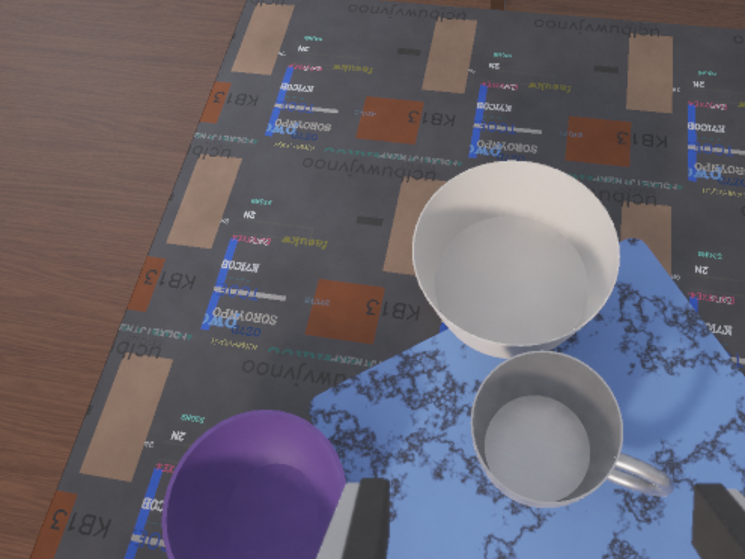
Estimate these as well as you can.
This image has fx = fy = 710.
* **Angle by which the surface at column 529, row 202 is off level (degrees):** 79
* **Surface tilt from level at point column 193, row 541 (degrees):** 63
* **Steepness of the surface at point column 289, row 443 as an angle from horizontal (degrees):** 54
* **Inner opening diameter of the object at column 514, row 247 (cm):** 15
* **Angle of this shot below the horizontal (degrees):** 65
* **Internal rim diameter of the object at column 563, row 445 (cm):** 9
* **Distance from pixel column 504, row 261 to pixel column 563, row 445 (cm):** 15
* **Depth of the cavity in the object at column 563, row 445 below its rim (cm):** 8
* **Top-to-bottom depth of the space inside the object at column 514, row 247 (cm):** 6
